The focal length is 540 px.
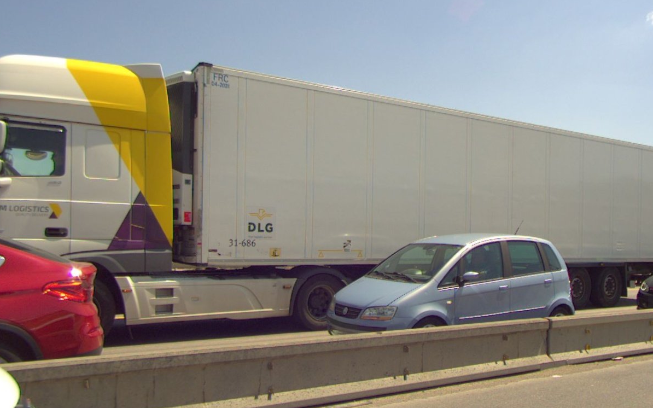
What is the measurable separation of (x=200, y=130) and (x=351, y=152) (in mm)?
2605

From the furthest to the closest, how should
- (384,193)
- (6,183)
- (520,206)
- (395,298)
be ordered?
(520,206), (384,193), (6,183), (395,298)

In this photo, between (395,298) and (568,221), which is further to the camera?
(568,221)

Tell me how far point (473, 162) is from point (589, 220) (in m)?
3.95

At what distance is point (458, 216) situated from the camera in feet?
35.0

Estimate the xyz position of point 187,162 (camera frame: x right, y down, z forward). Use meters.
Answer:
(-2.10, -0.60, 8.26)

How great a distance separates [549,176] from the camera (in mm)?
12100

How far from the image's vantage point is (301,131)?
900cm

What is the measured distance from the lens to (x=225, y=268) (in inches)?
356

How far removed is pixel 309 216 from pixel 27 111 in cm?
426

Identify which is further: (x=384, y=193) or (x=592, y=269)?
(x=592, y=269)

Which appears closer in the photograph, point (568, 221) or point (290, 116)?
point (290, 116)

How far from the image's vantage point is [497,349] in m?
6.15

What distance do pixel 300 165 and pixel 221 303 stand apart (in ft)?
8.18

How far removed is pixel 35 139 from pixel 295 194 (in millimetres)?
4410

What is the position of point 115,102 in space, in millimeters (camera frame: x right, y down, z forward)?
(-2904, -1334, 7586)

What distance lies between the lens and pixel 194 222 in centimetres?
841

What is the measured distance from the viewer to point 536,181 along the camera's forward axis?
11.9m

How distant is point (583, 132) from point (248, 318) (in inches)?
351

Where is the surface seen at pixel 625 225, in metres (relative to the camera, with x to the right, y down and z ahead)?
(7.61, 0.54, 13.55)

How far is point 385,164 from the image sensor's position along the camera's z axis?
982 cm

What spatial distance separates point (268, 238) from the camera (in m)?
8.62

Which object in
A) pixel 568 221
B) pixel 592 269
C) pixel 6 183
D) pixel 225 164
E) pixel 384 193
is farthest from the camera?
pixel 592 269
